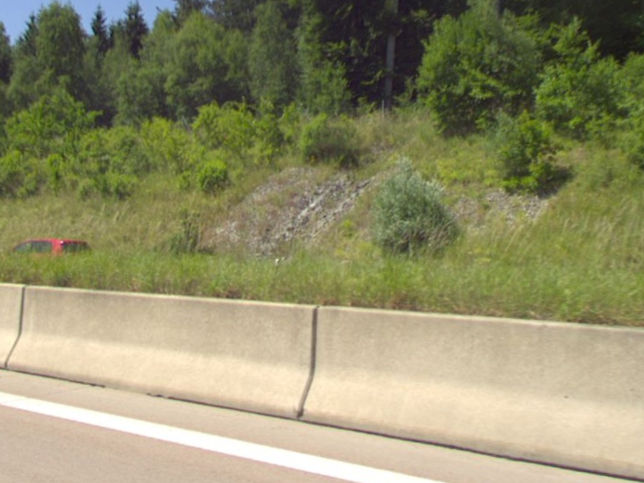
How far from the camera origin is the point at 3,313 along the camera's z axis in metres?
8.72

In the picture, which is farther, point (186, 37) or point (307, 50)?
point (307, 50)

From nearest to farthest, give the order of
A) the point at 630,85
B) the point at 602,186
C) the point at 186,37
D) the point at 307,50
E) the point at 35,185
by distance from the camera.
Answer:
the point at 602,186 < the point at 630,85 < the point at 35,185 < the point at 186,37 < the point at 307,50

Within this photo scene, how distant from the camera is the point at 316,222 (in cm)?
3952

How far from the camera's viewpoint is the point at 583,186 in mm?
34200

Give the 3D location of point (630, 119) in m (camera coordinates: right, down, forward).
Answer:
(12.48, -4.94, 38.90)

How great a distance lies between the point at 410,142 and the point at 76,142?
2402 centimetres

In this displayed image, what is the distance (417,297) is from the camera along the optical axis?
674cm

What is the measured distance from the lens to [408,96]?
5834 cm

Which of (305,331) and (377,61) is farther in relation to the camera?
(377,61)

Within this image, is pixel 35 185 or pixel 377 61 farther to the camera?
pixel 377 61

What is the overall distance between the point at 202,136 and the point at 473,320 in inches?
1908

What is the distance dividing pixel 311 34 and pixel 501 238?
35.3 meters

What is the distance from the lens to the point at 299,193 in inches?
1651

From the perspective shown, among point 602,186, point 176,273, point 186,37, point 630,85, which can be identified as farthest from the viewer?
point 186,37

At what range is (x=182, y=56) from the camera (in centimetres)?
5949

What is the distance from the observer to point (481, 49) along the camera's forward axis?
42494 mm

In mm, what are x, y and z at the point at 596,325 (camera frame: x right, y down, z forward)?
(1660, 499, 5839)

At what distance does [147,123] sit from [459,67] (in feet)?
89.7

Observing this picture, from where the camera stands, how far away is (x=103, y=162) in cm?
5216

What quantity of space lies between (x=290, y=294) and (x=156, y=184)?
138ft

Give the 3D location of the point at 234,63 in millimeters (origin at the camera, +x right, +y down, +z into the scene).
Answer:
(-6795, -13505, 68407)

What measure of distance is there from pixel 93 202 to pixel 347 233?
1793 centimetres
